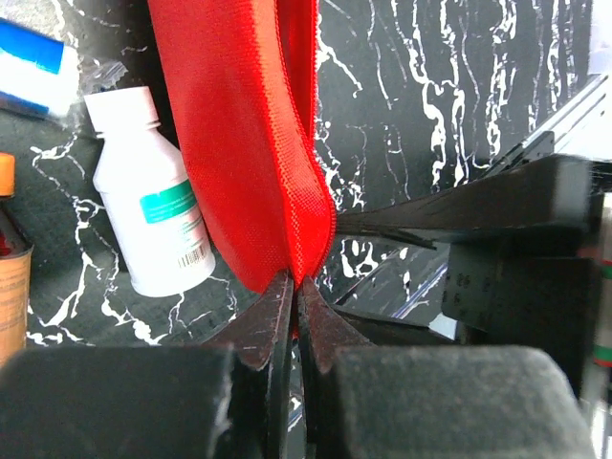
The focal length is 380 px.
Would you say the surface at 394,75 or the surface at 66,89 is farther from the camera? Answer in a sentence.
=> From the camera's viewpoint, the farther of the surface at 394,75 and the surface at 66,89 is the surface at 394,75.
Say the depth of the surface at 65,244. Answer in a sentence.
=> The picture puts the surface at 65,244 at a depth of 19.4 centimetres.
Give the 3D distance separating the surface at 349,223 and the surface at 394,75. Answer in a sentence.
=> The estimated distance from the surface at 394,75 to the surface at 349,223 is 19.4 centimetres.
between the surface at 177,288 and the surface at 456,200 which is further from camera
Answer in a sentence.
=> Comparing how far the surface at 177,288 and the surface at 456,200 are from the camera, the farther is the surface at 177,288.
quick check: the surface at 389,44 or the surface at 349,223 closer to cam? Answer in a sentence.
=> From the camera's viewpoint, the closer of the surface at 389,44 and the surface at 349,223 is the surface at 349,223.
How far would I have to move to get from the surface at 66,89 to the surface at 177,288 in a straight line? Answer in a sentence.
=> The segment joining the surface at 66,89 and the surface at 177,288 has a length of 10.2 centimetres.
